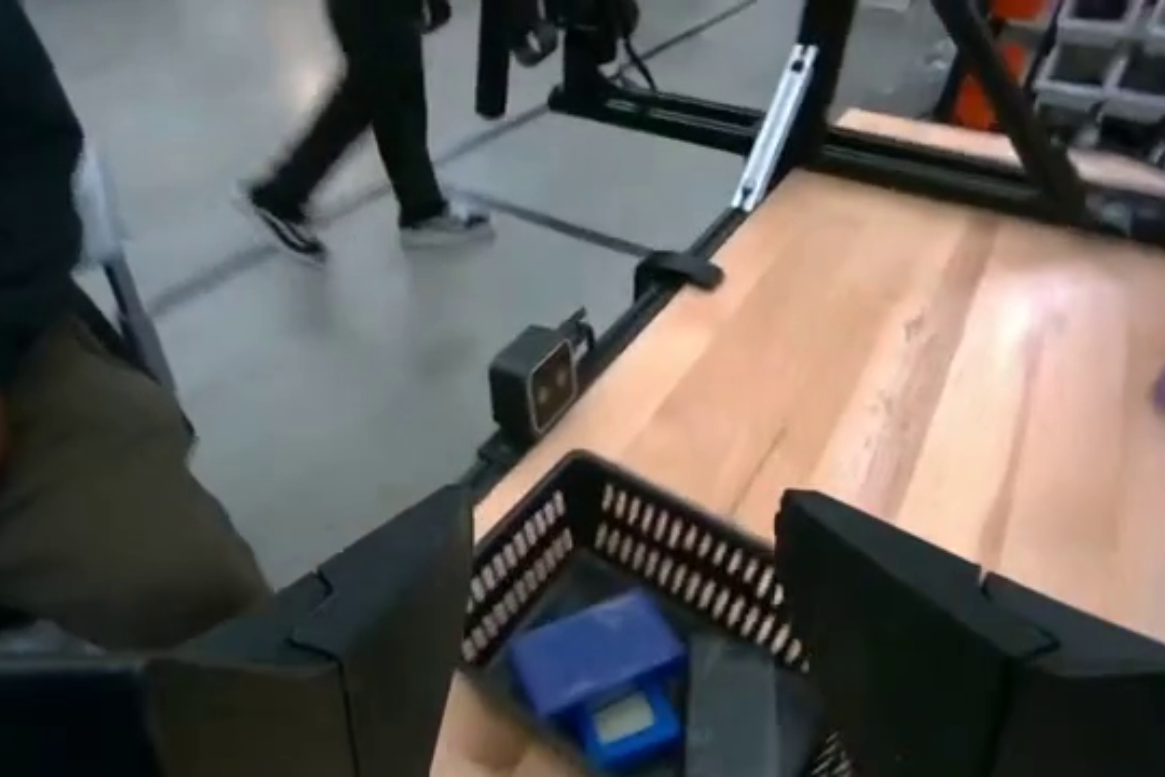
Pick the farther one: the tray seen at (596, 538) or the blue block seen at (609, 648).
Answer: tray
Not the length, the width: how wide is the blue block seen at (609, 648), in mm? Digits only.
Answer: 33
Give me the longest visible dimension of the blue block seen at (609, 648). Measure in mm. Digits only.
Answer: 61
